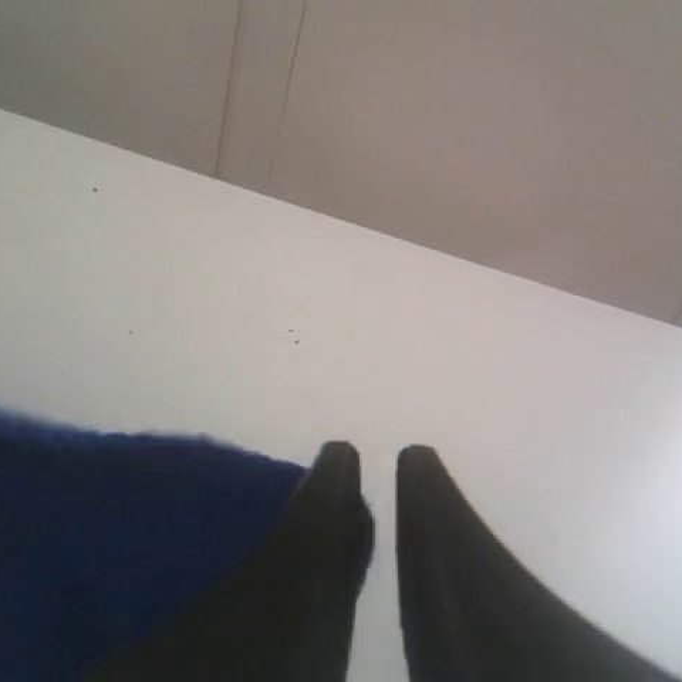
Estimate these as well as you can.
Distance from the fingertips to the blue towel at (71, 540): 12.4 centimetres.
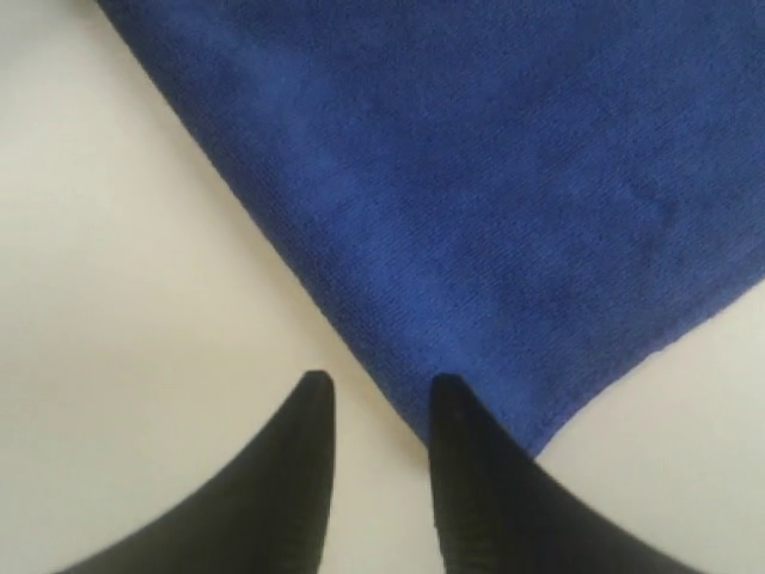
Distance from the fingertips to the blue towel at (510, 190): 7.4 centimetres.
